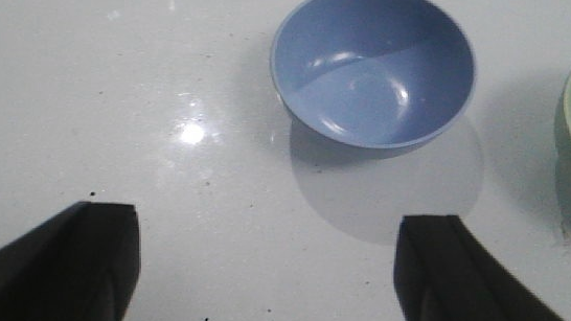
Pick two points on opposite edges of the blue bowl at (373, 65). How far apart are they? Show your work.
True size ≈ 13.0 cm
Edge pixels: (277, 34), (469, 99)
Size in the image = √((469 - 277)² + (99 - 34)²) = 203 px
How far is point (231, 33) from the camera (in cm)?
41.8
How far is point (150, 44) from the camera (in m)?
0.413
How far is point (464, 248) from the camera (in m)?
0.099
